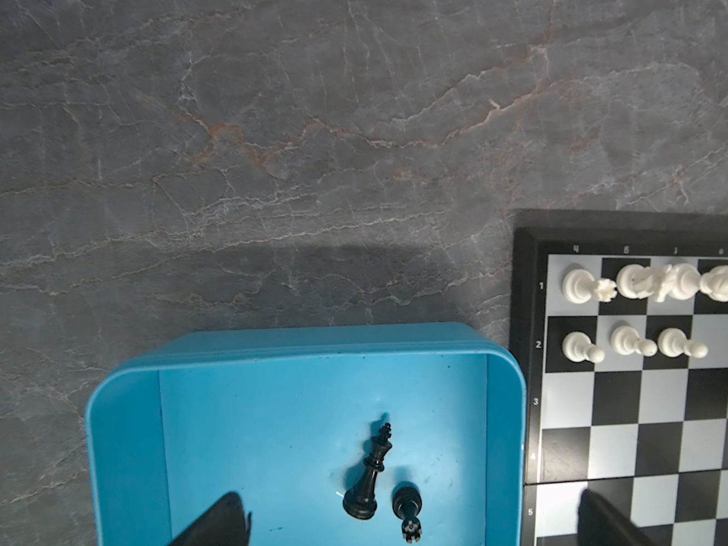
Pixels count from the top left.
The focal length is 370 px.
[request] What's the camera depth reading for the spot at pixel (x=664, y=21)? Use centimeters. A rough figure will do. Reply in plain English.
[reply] The depth is 21 cm.
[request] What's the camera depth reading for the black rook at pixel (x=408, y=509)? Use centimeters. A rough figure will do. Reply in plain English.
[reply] The depth is 20 cm.
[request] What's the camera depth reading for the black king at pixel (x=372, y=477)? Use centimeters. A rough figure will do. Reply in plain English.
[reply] The depth is 20 cm.
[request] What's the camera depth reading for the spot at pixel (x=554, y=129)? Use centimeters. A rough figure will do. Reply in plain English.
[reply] The depth is 21 cm.
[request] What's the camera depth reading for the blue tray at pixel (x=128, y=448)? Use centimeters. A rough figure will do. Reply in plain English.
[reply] The depth is 18 cm.
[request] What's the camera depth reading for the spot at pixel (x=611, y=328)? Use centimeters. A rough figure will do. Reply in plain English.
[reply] The depth is 20 cm.
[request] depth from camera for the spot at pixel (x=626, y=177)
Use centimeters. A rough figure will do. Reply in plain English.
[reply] About 21 cm from the camera.
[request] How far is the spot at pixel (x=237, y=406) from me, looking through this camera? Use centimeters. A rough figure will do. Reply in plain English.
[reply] The depth is 21 cm.
